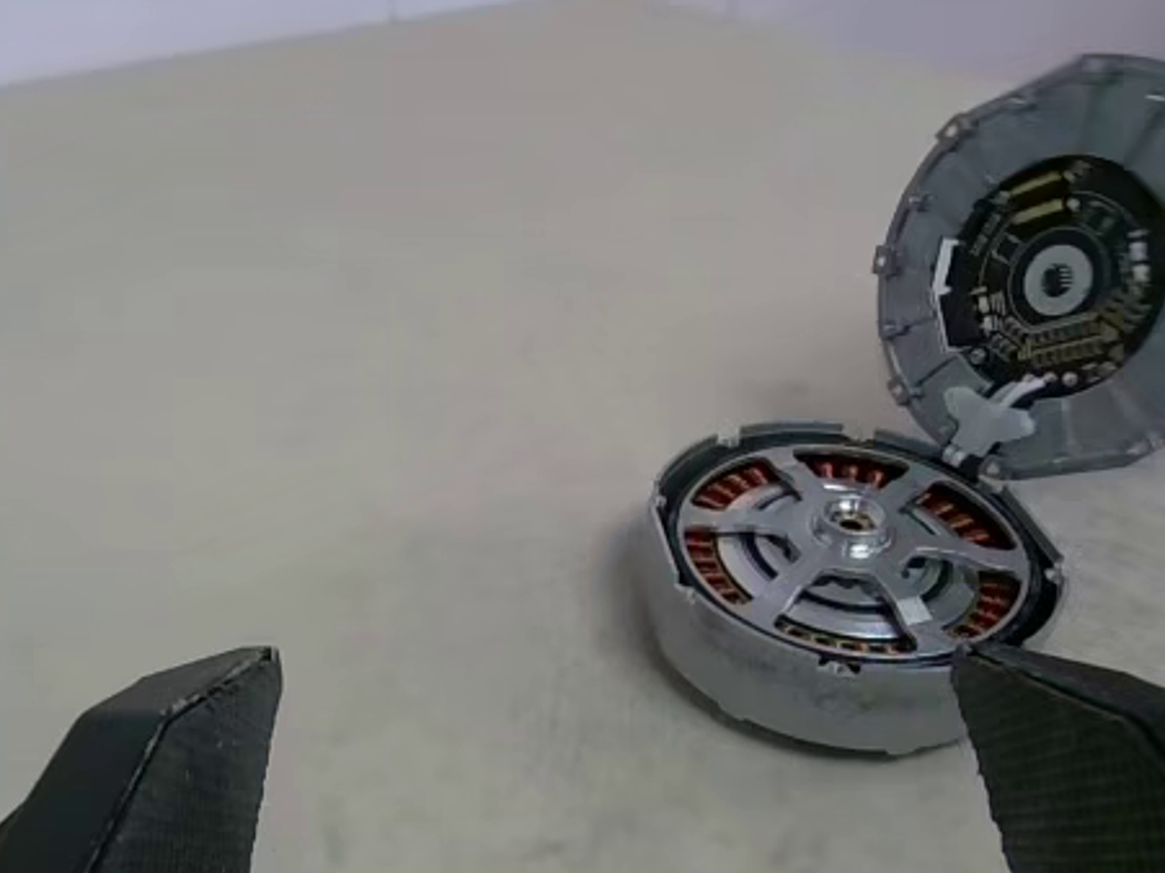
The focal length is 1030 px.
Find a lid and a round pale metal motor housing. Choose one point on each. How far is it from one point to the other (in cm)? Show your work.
Lid: pixel (1086, 254), depth ≈ 22.5 cm
Round pale metal motor housing: pixel (822, 564), depth ≈ 21.2 cm
Offset across the image ≈ 9.4 cm
Depth offset = 22.5 - 21.2 = 1.3 cm
Straight-line distance = √(offset across the image² + depth offset²) = √(9.4² + 1.3²) = 9.5 cm
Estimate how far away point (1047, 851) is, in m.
0.086
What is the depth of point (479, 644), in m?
0.224
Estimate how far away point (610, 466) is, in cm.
27.6
